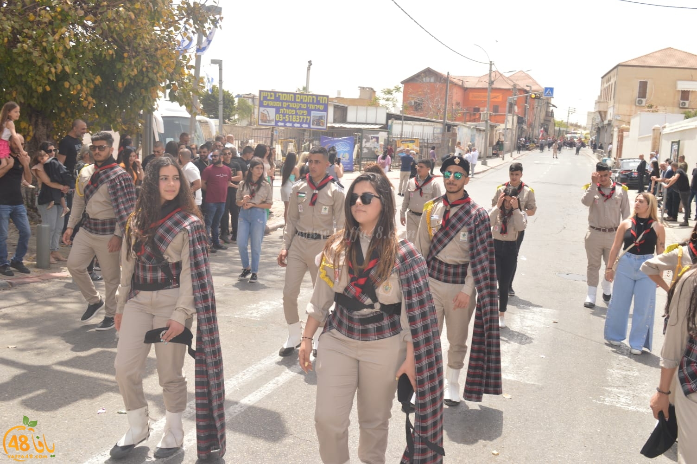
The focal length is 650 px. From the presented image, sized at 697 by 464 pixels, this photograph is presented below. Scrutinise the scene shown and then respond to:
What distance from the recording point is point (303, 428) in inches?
188

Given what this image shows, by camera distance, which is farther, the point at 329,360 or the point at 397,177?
the point at 397,177

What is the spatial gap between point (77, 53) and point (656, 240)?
922cm

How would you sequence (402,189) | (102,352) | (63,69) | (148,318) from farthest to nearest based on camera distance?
(402,189), (63,69), (102,352), (148,318)

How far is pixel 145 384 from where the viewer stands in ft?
18.2

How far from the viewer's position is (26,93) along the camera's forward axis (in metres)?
10.8

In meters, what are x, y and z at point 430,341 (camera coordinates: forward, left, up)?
(3.46, -0.44, -0.58)

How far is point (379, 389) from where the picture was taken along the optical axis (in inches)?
138

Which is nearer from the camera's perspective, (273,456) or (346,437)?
(346,437)

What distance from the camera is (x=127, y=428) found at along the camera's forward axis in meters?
4.65

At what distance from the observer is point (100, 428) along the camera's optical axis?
15.1 feet

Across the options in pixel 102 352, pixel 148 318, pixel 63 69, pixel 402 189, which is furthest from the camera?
pixel 402 189

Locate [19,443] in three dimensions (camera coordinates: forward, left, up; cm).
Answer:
(436, 221, -142)

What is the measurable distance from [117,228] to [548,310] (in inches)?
226

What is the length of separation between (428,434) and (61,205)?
848cm

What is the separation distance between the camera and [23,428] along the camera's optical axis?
4555 millimetres

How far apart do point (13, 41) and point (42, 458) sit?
861cm

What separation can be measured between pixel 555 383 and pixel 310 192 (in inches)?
117

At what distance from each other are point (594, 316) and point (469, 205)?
4.44m

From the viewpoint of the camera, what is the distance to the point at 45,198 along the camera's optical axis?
980 centimetres

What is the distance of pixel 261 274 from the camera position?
1060cm

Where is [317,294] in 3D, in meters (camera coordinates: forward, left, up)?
(3.70, 0.18, -0.36)

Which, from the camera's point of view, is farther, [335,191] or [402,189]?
[402,189]
